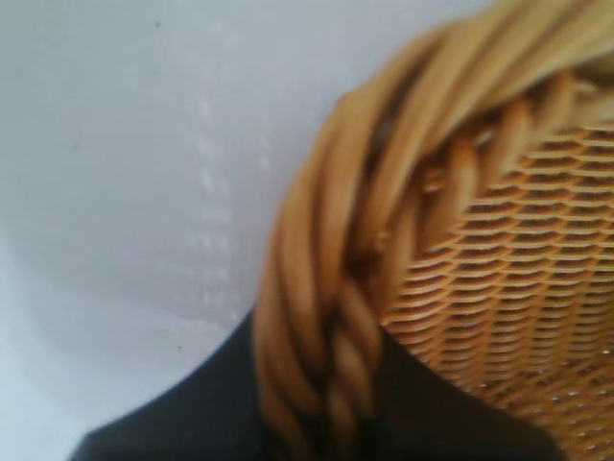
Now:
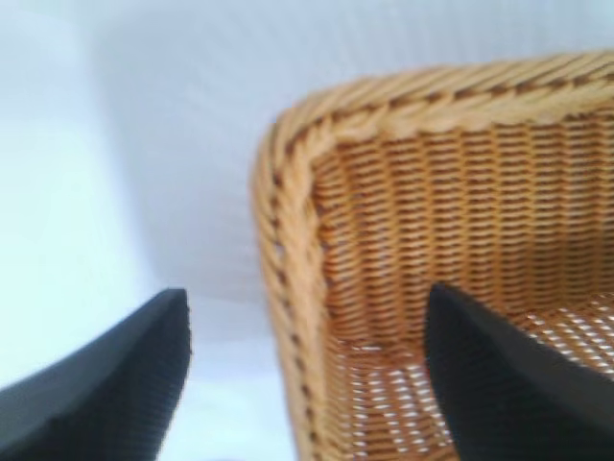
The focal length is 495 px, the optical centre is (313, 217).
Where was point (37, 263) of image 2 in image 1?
out of view
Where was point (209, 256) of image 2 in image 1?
[134, 241]
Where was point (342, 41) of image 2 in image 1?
out of view
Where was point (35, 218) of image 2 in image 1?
out of view
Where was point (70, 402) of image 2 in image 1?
on the gripper
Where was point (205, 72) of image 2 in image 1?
out of view
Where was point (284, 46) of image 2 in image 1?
out of view
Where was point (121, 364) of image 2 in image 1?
on the gripper
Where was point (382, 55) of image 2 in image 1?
out of view
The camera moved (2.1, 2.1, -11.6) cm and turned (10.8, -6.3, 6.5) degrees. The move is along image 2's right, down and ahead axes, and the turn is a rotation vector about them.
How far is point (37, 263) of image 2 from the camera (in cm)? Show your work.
Same point in image 1: out of view, so can't triangulate
Estimated depth ≈ 25.7 cm
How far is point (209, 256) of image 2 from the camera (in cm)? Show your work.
Same point in image 1: (134, 241)
Lens distortion: small
Without the rotation = (134, 241) rotated by (-10.8, 6.3, -6.5) degrees = (198, 351)
Shift in y = 351 - 256 = 95 px
Pixels from centre = 351 - 217 = 134 px
Depth = (focal length * move down - pixels from centre * move ahead) / shift = (495 * 2.1 - 134 * (-11.6)) / 95 = (1039.5 - (-1554.4)) / 95 = 2593.9 / 95 = 27.3 cm
